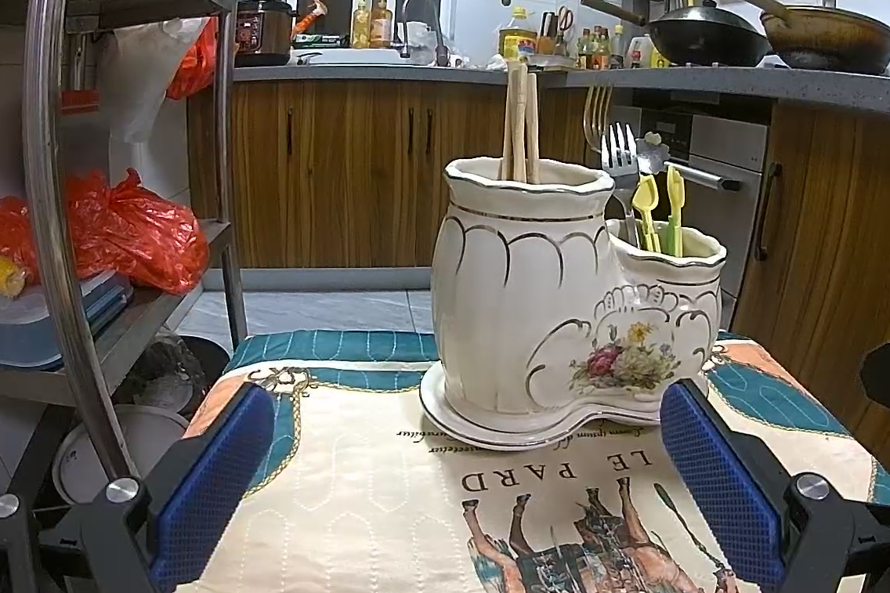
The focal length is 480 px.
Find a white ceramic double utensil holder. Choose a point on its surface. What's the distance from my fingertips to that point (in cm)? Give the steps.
Where the fingertips would meet: pixel (462, 380), depth ≈ 13.1 cm
White ceramic double utensil holder: pixel (571, 306), depth ≈ 21.5 cm
Forward = object depth - fingertip depth = 21.5 - 13.1 = 8.4 cm
Right of the fingertips ≈ 4.9 cm
Down from the fingertips ≈ -1.1 cm
Total distance = √(forward² + right² + down²) = √(8.4² + 4.9² + (-1.1)²) = 9.8 cm
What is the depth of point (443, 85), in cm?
153.3
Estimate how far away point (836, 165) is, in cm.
48.8
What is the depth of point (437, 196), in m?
1.654
